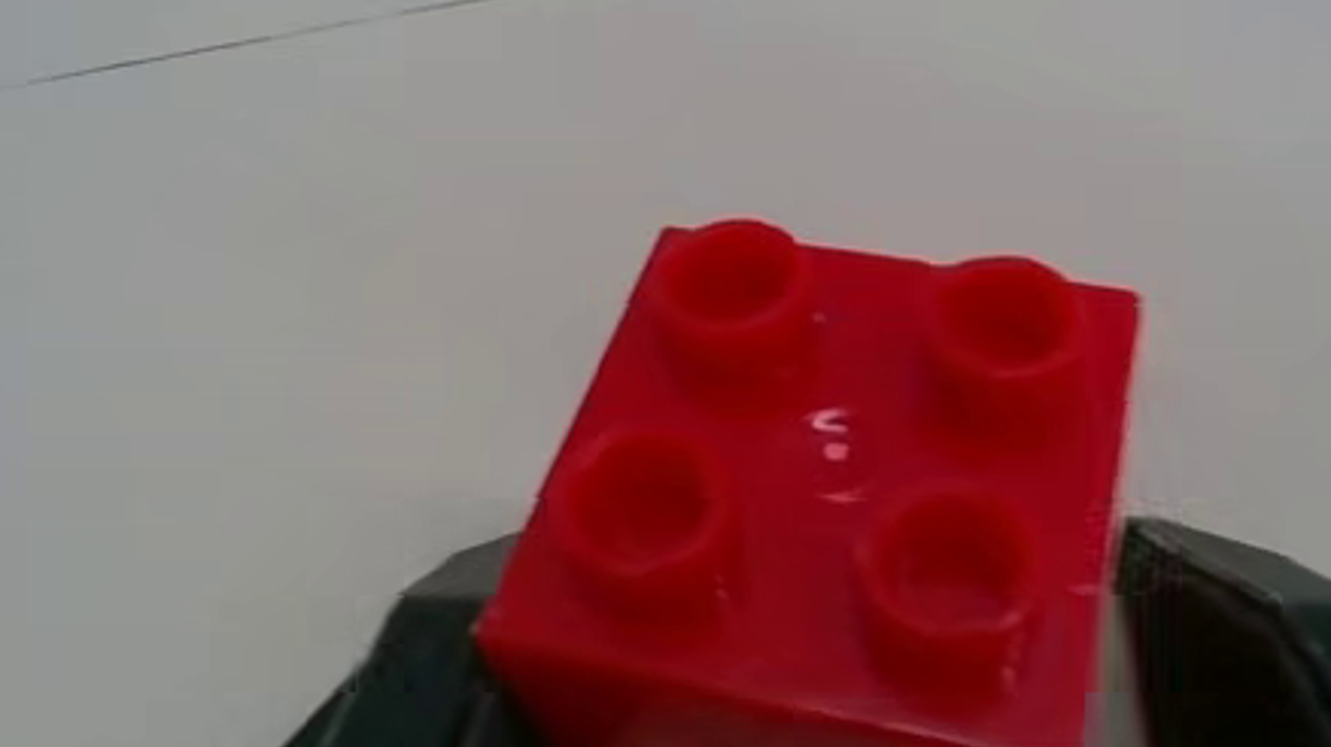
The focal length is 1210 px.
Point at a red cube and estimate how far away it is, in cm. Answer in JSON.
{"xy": [788, 617], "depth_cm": 6.9}
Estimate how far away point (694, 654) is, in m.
0.068
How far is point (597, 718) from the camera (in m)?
0.073
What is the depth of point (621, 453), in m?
0.071
